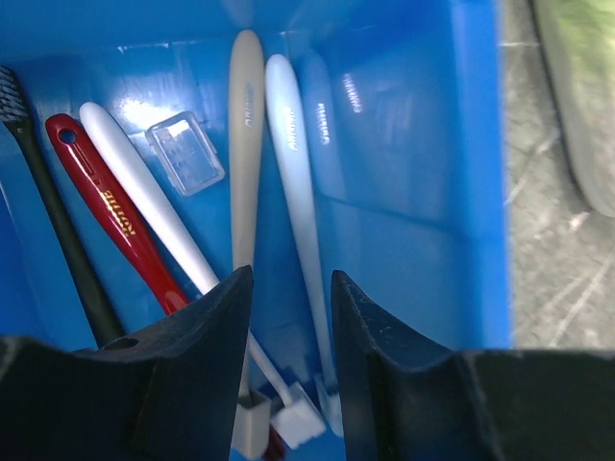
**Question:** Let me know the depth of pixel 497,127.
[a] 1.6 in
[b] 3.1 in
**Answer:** b

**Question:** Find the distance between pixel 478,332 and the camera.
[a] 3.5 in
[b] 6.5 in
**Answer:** a

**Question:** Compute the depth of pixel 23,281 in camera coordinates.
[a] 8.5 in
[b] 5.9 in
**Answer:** b

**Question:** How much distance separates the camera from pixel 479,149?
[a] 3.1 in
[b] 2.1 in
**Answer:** a

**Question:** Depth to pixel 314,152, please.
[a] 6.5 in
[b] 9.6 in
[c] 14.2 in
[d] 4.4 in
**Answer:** a

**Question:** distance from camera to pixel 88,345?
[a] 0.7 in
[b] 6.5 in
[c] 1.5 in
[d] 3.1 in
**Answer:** b

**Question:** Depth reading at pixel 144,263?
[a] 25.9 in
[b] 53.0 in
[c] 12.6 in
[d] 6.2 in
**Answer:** d

